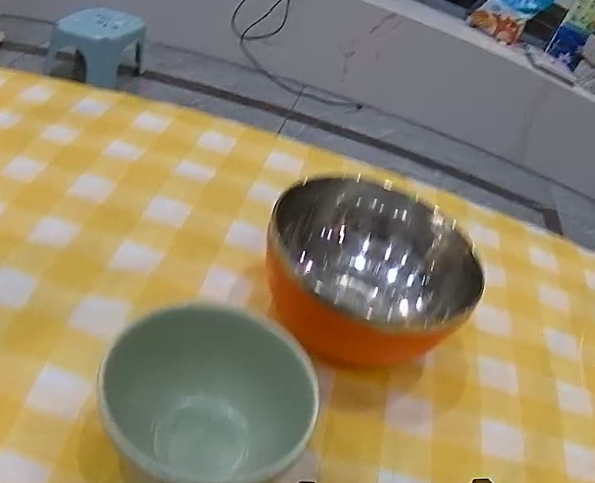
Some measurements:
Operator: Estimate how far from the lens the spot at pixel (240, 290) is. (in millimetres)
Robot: 347 mm
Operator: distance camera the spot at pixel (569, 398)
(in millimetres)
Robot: 347 mm
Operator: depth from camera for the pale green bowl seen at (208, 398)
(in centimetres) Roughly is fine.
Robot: 26 cm
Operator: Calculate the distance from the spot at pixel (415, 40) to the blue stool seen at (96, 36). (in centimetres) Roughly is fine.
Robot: 80 cm
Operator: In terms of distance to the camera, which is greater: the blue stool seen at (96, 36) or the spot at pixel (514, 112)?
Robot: the spot at pixel (514, 112)
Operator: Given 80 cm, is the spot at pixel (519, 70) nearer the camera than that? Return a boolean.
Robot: false
